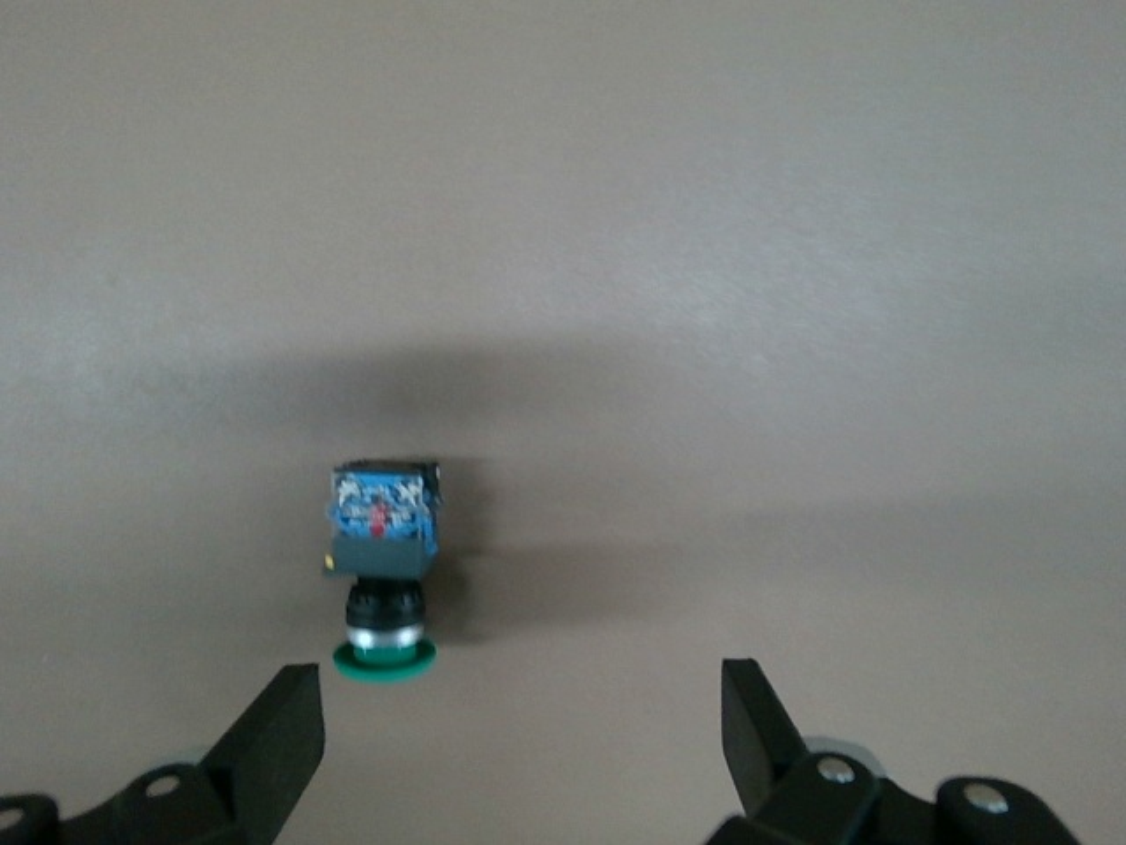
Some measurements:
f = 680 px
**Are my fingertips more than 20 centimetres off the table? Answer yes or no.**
no

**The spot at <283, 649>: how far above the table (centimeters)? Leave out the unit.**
0.0

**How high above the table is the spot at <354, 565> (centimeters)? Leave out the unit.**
2.8

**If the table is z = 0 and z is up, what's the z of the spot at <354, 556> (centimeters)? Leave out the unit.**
2.8

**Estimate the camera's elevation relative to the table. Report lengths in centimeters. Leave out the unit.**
26.2

